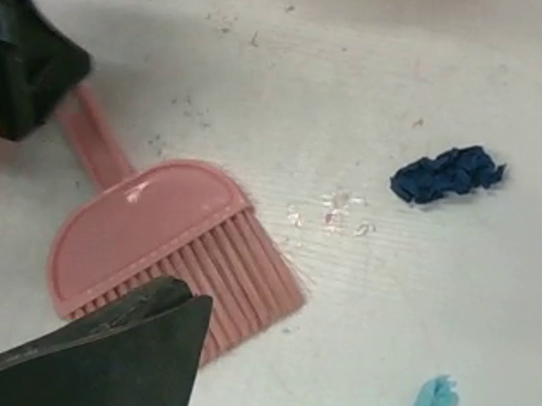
Question: Give me the depth of the spot at [451, 170].
Answer: 15.7 inches

Question: Please tell me the depth of the spot at [211, 84] as seen from the camera.
Answer: 17.9 inches

Question: The spot at [451, 170] from the spot at [486, 79], distance?
Answer: 2.5 inches

Question: what is distance of the spot at [323, 245] to the camera
Answer: 16.5 inches

Question: What's the z-distance of the spot at [390, 89] from the camera?
Answer: 16.9 inches

Question: Find the depth of the spot at [83, 269].
Answer: 17.6 inches

